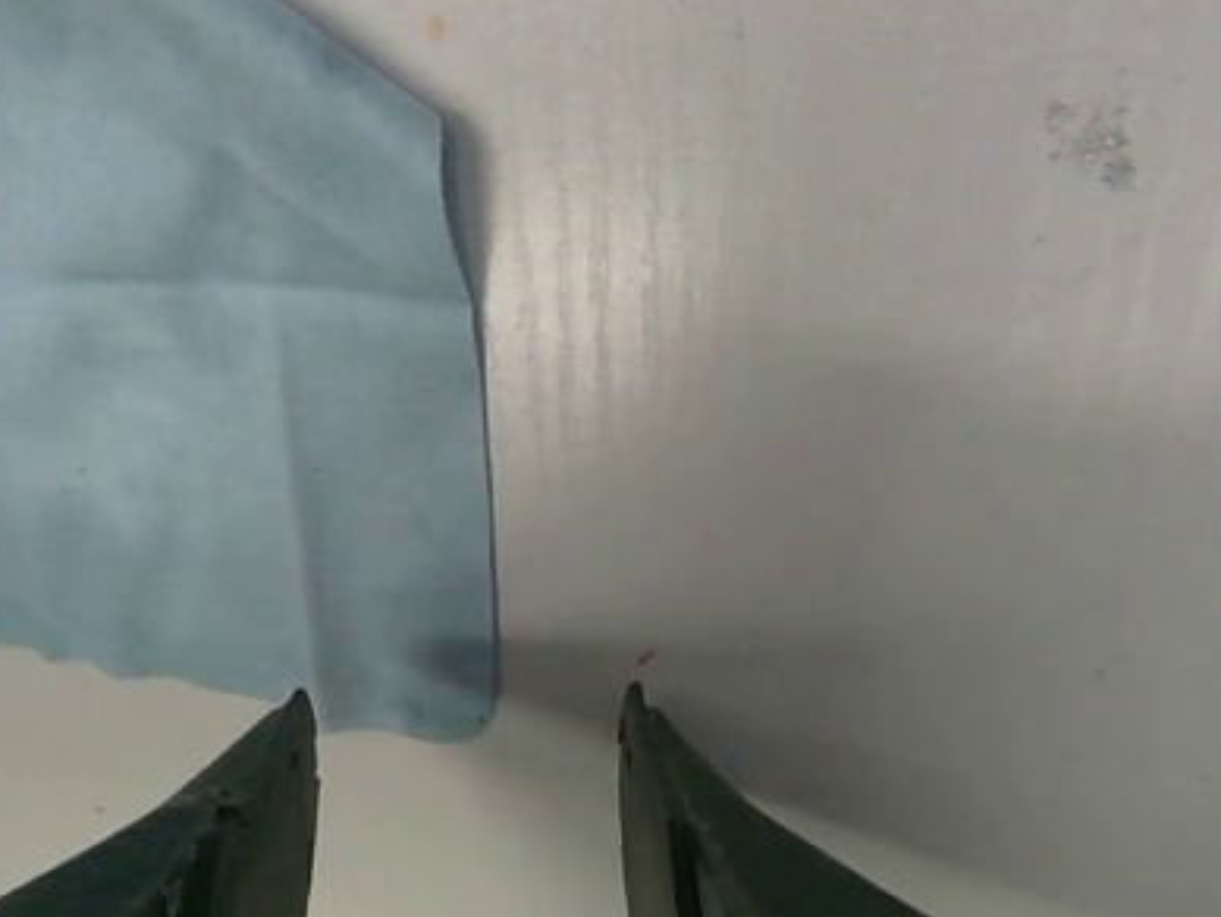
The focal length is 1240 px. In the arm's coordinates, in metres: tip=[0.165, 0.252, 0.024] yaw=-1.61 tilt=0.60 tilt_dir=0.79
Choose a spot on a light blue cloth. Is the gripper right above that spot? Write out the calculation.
Light blue cloth: at (92, 340)
Spot straight below the gripper: (511, 690)
Gap right in the image ≈ -0.061 m
Gap up in the image ≈ 0.039 m
Image right, in the arm's axes = (cos(yaw), sin(yaw)) = (cos(-1.61), sin(-1.61)) = (-0.039, -0.999)
Image up, in the arm's axes = (-sin(yaw), cos(yaw)) = (0.999, -0.039)
Move = gap right × image right + gap up × image up = -0.061 × (-0.039, -0.999) + 0.039 × (0.999, -0.039) = (0.041, 0.059) m
Goal = tip + move = (0.165, 0.252) + (0.041, 0.059) = (0.206, 0.311) m
Distance to move = √(0.041² + 0.059²) = 0.072 m
Lined up (within 0.02 m)? 0.072 ≥ 0.02, so no
